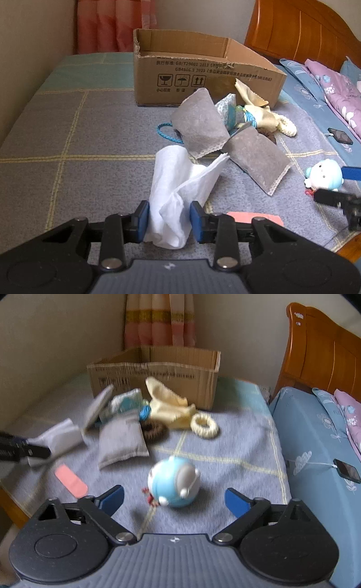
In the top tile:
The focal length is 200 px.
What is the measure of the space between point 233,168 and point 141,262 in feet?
0.586

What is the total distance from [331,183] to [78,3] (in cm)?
84.3

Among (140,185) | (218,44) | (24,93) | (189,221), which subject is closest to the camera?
(189,221)

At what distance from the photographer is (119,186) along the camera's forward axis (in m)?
0.179

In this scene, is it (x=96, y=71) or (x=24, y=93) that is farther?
(x=96, y=71)

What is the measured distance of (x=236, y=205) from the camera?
0.184 metres

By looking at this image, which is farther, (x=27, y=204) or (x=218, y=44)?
(x=218, y=44)

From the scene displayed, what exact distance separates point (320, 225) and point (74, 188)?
0.277m

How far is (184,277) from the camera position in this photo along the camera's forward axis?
5.1cm

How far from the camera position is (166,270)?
0.178ft

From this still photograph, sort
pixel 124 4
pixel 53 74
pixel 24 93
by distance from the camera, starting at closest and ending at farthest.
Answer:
pixel 24 93
pixel 53 74
pixel 124 4

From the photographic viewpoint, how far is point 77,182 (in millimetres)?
172

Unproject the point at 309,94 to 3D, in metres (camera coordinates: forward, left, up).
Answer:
(0.869, -0.701, 0.295)

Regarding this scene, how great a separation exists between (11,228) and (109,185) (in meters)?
0.111

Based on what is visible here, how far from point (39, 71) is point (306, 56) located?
1.526 meters

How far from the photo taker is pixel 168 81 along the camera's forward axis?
0.861ft

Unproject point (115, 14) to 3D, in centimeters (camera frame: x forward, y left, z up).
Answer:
(57.6, 22.9, 49.2)

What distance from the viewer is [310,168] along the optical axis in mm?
221

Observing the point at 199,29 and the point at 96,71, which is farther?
the point at 199,29

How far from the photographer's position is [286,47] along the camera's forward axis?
103.8 cm

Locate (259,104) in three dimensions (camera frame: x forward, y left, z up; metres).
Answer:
(0.303, -0.130, 0.071)

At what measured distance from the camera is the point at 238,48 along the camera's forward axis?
0.438 meters

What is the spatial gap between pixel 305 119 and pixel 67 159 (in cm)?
42.7
